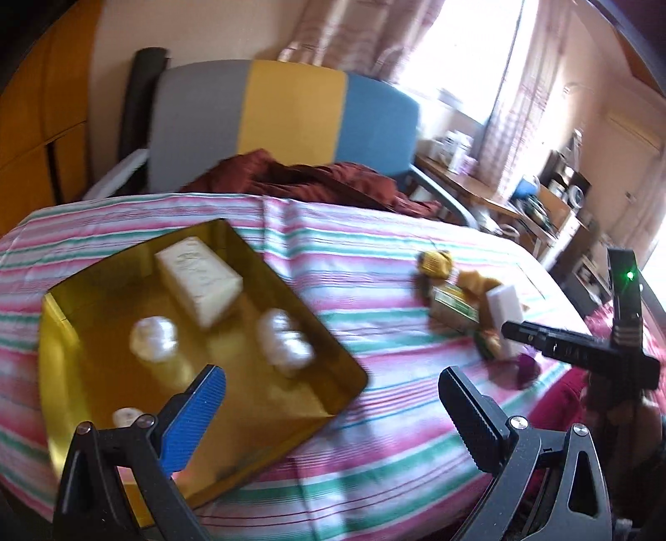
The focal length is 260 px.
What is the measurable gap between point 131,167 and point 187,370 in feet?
2.672

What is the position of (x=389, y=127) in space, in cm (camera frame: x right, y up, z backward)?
(24.6, 69.7, -90.8)

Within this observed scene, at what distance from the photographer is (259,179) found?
1.908 feet

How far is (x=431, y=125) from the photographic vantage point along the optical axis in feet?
3.938

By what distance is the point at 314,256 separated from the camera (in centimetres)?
37.9

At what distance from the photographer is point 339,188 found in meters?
0.602

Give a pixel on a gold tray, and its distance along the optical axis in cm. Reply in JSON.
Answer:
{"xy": [341, 366], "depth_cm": 21.7}

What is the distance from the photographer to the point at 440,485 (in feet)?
0.586

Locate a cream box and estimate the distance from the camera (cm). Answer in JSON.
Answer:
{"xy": [200, 279], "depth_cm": 23.2}

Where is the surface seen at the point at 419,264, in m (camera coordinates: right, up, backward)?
(0.144, 0.042, -0.399)

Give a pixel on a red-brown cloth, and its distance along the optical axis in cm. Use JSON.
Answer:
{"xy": [316, 183], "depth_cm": 59.7}

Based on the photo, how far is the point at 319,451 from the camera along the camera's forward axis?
19.3cm

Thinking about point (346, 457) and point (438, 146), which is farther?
point (438, 146)

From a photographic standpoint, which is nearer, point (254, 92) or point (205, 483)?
point (205, 483)

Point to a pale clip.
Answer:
(124,416)

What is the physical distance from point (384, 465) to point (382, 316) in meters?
0.188

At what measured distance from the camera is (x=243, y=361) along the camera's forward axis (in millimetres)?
239

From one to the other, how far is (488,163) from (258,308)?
1.714 metres

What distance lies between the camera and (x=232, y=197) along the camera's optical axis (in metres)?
0.461

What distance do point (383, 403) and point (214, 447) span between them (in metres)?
0.166

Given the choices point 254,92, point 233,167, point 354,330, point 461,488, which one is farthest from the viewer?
point 254,92
